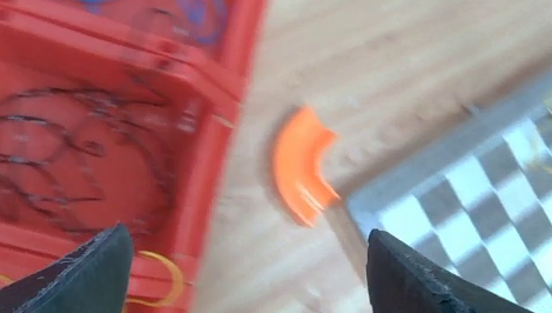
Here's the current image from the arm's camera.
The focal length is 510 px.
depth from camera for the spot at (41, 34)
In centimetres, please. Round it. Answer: 27 centimetres
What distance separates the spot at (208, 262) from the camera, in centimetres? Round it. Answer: 36 centimetres
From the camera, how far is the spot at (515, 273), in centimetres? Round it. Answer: 39 centimetres
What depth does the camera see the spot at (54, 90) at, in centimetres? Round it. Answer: 34 centimetres
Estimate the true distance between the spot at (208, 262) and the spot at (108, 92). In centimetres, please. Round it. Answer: 14 centimetres
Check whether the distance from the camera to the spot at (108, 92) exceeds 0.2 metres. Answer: yes
